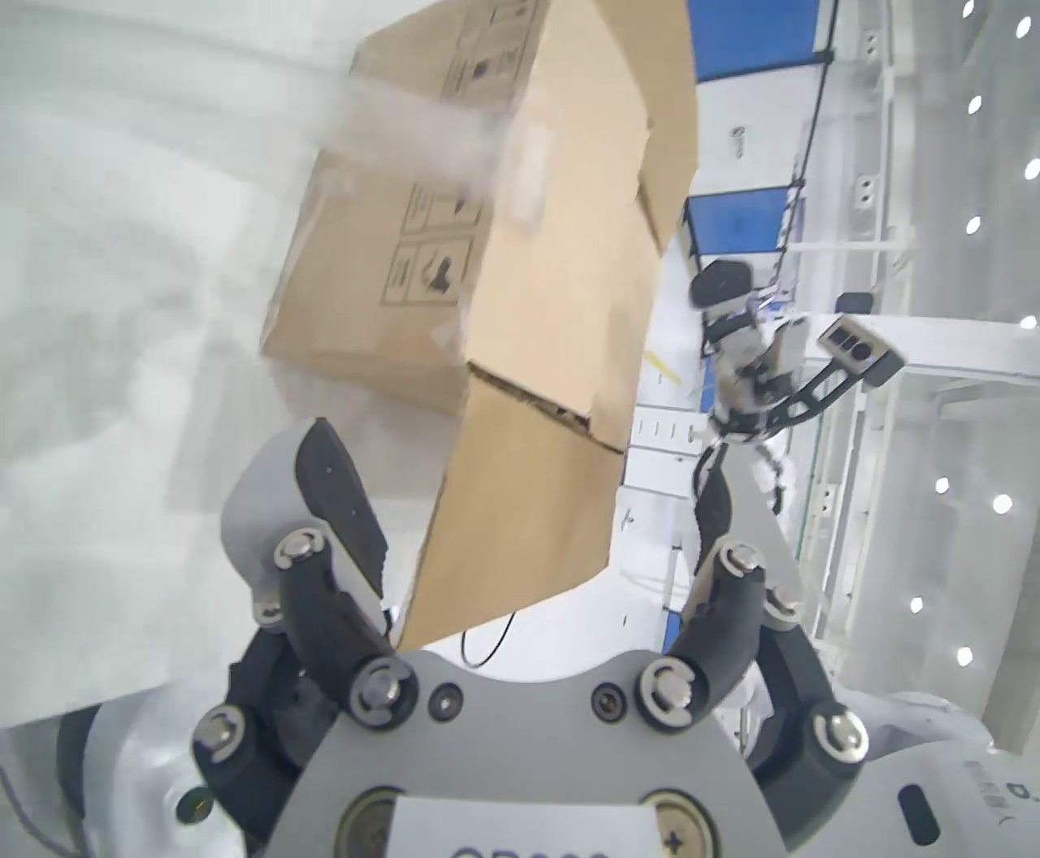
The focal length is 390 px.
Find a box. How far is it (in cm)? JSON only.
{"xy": [413, 290], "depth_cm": 18.1}
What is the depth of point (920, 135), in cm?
403.8
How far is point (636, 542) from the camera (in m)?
3.992
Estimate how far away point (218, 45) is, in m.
0.189
